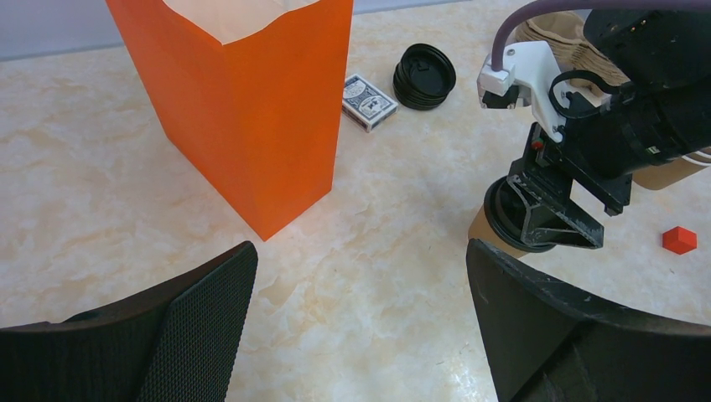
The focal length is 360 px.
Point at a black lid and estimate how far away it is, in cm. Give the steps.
Location: (425, 75)
Edges: (406, 106), (440, 51)
Size in pixels = sqrt((440 - 406)**2 + (106 - 51)**2) = 65 px
Actual size ~ 10.3 cm
Distance = focal length * actual size / size in pixels = 360 * 10.3 / 65 = 57.0 cm
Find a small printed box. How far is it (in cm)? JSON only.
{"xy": [369, 108], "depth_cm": 53.7}
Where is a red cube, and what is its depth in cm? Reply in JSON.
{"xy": [680, 240], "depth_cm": 48.0}
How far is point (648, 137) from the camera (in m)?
0.234
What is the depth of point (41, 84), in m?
0.504
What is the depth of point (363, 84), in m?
0.560
